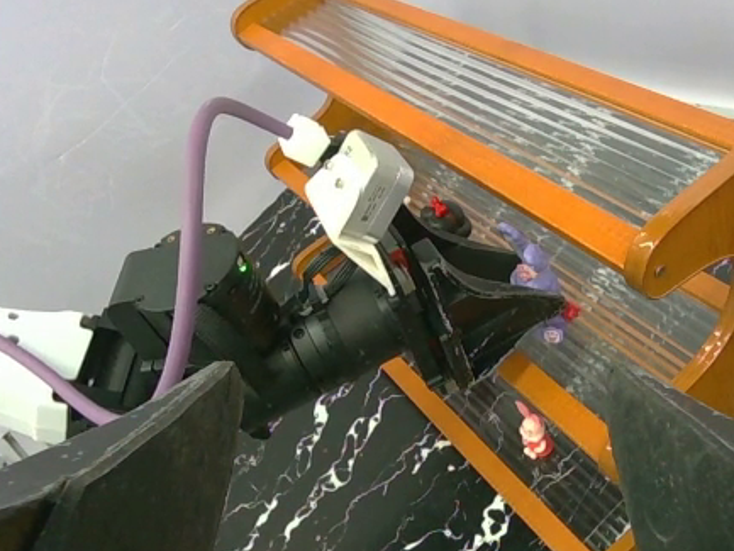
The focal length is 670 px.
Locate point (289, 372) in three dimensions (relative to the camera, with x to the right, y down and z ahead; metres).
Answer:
(-0.041, 0.052, 0.360)

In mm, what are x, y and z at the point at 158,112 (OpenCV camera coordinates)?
(-257, -201, 852)

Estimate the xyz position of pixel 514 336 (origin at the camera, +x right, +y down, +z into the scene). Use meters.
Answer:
(0.091, 0.038, 0.401)

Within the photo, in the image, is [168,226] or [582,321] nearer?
[582,321]

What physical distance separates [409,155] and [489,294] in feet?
0.983

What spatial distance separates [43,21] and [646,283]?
0.709 m

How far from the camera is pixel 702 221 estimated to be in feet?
0.911

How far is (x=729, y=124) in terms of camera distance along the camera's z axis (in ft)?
1.024

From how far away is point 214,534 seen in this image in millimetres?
132

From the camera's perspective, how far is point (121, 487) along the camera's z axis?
0.305 feet

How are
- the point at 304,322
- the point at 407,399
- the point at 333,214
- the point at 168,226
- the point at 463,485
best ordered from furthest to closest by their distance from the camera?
the point at 168,226, the point at 407,399, the point at 463,485, the point at 304,322, the point at 333,214

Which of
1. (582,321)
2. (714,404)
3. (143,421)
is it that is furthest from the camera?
(582,321)

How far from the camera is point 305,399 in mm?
372

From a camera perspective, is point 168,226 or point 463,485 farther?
point 168,226

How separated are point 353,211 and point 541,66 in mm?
182

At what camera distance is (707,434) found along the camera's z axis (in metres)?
0.092

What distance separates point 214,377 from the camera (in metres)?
0.135

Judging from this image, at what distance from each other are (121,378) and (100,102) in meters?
0.543

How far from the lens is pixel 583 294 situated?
0.454 meters

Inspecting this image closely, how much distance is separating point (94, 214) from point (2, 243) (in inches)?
4.10

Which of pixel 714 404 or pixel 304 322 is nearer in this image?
pixel 304 322

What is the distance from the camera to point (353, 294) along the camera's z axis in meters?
0.363
